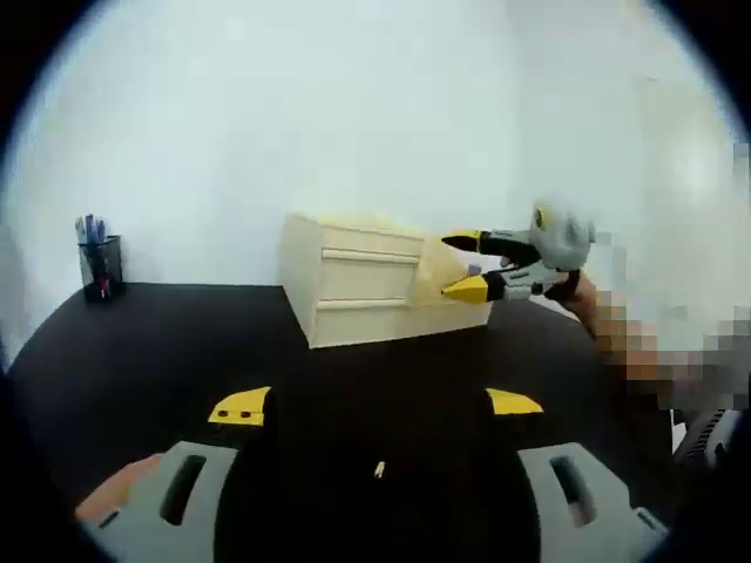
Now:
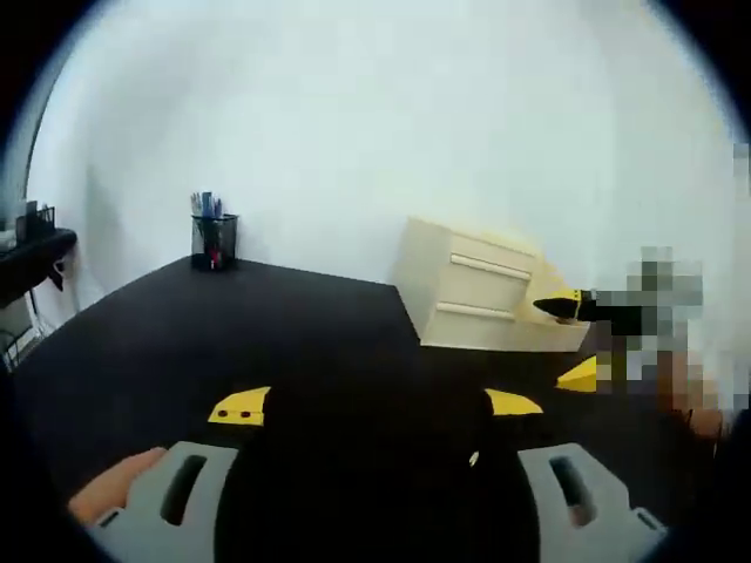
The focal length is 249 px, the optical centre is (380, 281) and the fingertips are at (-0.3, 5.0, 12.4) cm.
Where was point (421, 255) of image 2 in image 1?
[300, 252]
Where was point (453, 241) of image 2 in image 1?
[325, 234]
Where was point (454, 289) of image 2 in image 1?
[332, 285]
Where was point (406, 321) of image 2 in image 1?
[295, 325]
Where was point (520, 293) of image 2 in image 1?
[403, 278]
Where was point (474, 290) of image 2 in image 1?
[352, 282]
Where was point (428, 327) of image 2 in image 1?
[314, 329]
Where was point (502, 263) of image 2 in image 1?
[379, 250]
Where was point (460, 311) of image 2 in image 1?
[341, 307]
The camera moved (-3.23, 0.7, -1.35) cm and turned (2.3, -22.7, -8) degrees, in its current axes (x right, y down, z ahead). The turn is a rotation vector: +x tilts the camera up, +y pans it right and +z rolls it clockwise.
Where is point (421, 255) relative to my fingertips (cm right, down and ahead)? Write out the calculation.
Same point in image 1: (300, 252)
Lens distortion: too large to triangulate
Depth by eye ≈ 36.7 cm
Right of the camera ≈ 6.1 cm
Down from the camera ≈ -4.0 cm
From the fingertips = (right, down, depth) - fingertips = (6.1, -4.0, 36.7) - (-0.3, 5.0, 12.4) = (6.4, -9.0, 24.3) cm
Between the fingers? no
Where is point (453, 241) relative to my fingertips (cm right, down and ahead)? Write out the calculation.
Same point in image 1: (325, 234)
Lens distortion: too large to triangulate
Depth by eye ≈ 26.4 cm
Right of the camera ≈ 8.0 cm
Down from the camera ≈ -4.5 cm
From the fingertips = (right, down, depth) - fingertips = (8.0, -4.5, 26.4) - (-0.3, 5.0, 12.4) = (8.3, -9.5, 14.0) cm
Between the fingers? no
